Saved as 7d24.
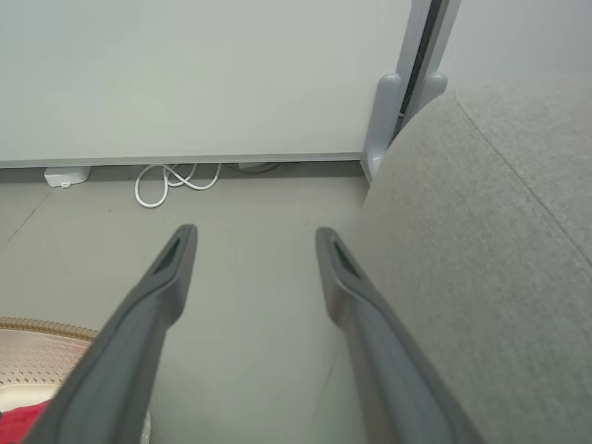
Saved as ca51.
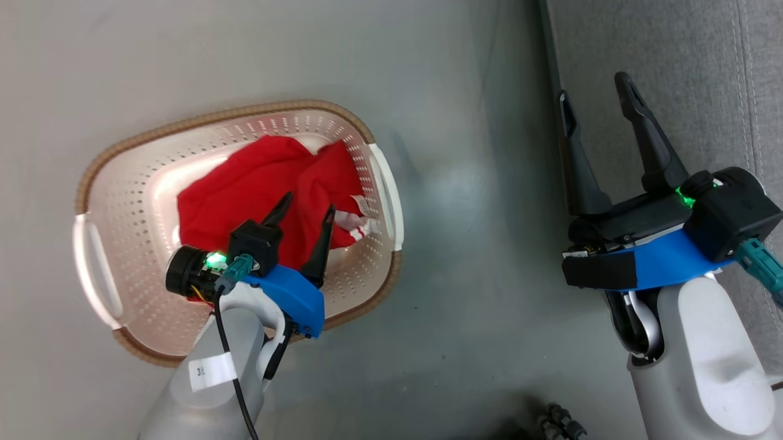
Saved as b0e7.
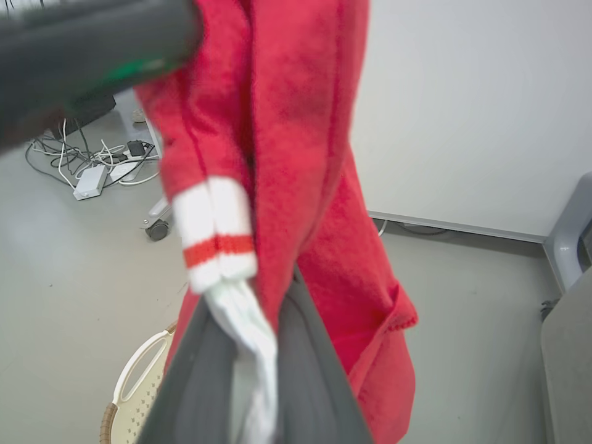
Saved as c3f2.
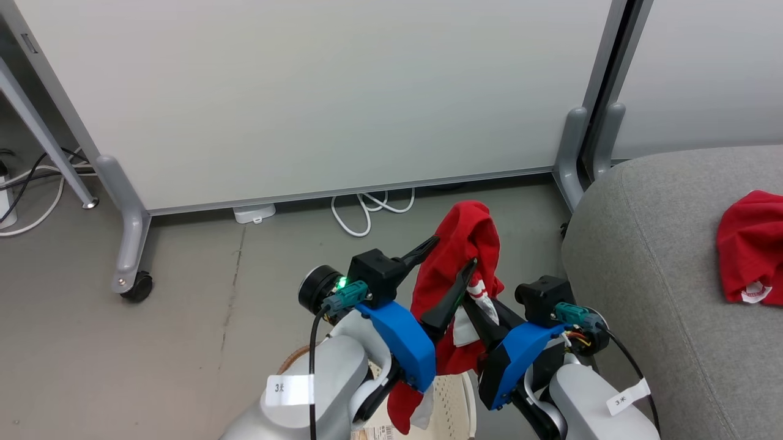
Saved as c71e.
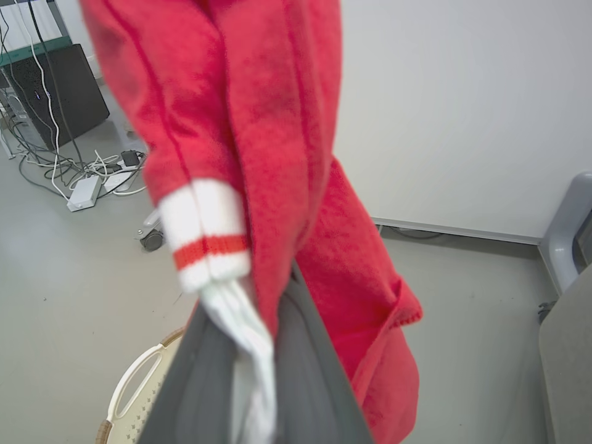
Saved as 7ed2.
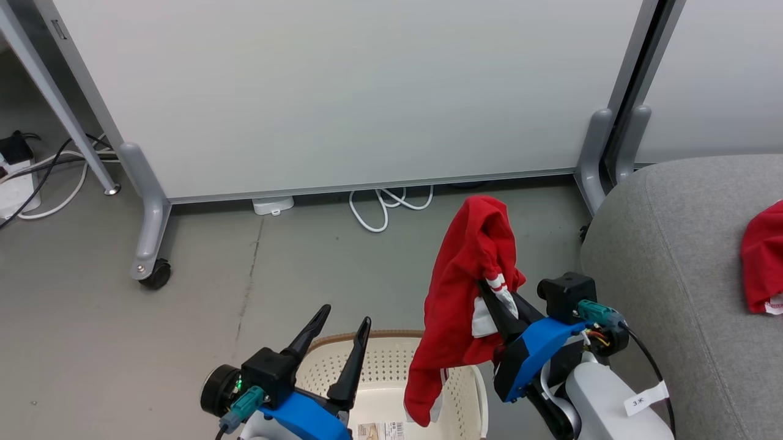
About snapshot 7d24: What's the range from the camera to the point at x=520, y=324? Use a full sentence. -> From the lens, the point at x=520, y=324 is about 0.15m away.
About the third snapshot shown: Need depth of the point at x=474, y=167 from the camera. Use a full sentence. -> The camera sees the point at x=474, y=167 at a depth of 0.63m.
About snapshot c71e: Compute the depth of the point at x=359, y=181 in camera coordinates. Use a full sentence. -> The z-distance from the camera to the point at x=359, y=181 is 0.71m.
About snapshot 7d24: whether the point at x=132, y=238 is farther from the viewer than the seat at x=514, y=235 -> yes
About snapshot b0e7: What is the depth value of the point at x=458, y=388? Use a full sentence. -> From the lens, the point at x=458, y=388 is about 0.53m away.
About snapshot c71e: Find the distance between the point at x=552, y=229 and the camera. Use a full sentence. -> The camera is separated from the point at x=552, y=229 by 0.65m.
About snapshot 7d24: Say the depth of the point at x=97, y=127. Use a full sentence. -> The depth of the point at x=97, y=127 is 0.56m.
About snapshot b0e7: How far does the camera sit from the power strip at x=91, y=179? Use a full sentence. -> In camera coordinates, the power strip at x=91, y=179 has a depth of 1.09m.
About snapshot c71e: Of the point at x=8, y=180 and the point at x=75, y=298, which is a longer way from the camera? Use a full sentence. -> Comparing the point at x=8, y=180 with the point at x=75, y=298, the object at greater depth is the point at x=8, y=180.
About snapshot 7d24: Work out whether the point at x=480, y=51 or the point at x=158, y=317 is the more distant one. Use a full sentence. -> As for the point at x=480, y=51 and the point at x=158, y=317, the farther away is the point at x=480, y=51.
